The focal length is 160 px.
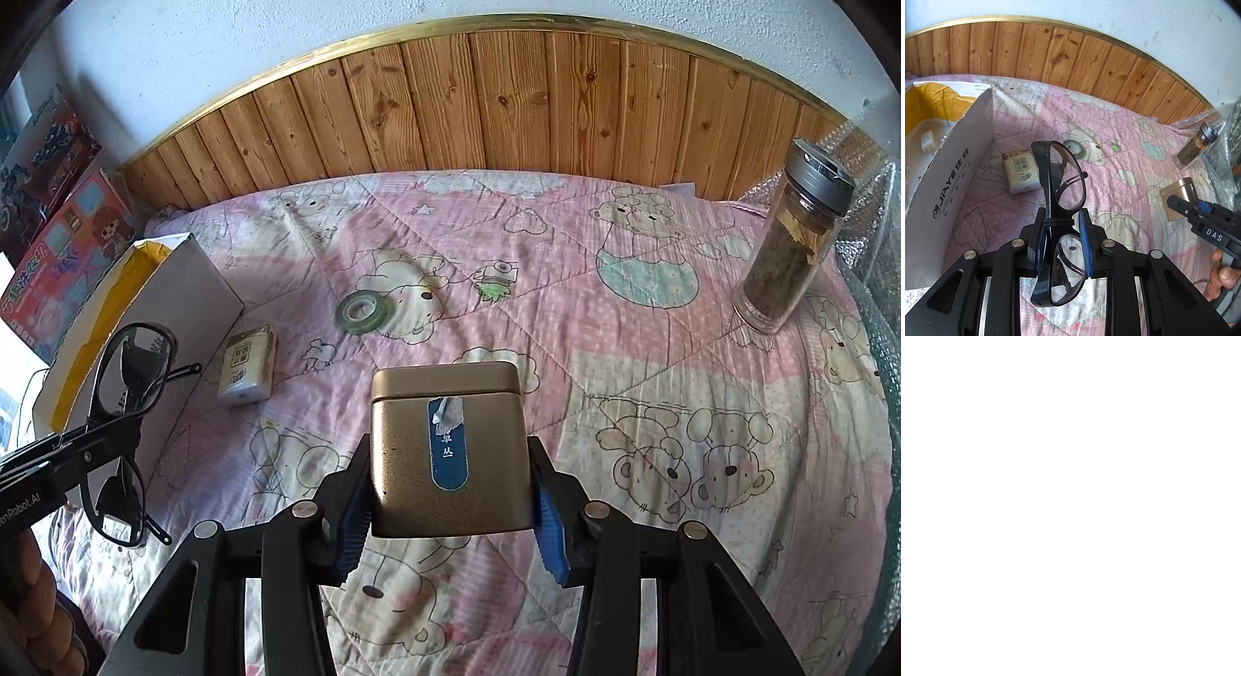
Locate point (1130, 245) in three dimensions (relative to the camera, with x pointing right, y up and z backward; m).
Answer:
(0.108, -0.142, -0.255)

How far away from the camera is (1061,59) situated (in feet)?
1.374

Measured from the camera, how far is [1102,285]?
201 millimetres

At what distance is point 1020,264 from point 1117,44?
1.805 feet

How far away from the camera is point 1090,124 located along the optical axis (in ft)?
1.384

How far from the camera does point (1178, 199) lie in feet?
0.577

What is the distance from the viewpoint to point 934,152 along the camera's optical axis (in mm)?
232

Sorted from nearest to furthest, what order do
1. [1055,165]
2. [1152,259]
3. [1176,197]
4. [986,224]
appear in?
[1152,259] → [1055,165] → [1176,197] → [986,224]

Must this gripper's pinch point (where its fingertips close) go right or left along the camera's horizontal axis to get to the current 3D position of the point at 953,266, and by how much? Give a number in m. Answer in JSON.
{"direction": "left", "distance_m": 0.045}

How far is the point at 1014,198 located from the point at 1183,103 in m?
0.708

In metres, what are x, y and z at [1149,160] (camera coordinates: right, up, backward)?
(0.217, 0.023, -0.418)

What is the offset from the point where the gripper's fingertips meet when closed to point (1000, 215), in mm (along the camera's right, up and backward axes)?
(-103, -36, -91)

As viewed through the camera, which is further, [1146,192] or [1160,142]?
[1160,142]

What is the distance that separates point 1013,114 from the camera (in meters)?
0.358

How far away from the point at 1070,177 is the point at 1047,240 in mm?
60

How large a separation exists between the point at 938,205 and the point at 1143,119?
641 millimetres

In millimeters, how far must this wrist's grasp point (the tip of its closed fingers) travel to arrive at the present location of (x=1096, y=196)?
173

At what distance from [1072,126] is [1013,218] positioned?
25.6 centimetres

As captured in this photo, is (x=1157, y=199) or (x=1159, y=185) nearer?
(x=1157, y=199)

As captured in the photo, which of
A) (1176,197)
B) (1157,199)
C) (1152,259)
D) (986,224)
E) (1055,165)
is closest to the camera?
(1152,259)

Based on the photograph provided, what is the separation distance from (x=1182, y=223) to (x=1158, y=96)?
0.459 metres

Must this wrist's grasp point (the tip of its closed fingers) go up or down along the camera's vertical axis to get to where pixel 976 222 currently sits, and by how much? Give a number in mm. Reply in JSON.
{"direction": "down", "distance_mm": 45}

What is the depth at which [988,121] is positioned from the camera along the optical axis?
24.1 cm

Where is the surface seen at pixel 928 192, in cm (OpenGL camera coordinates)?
(-14.3, -2.4, -10.8)

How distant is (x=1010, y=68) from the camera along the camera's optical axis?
1.402 ft

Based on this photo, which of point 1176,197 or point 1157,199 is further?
point 1157,199

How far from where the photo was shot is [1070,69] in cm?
45.1
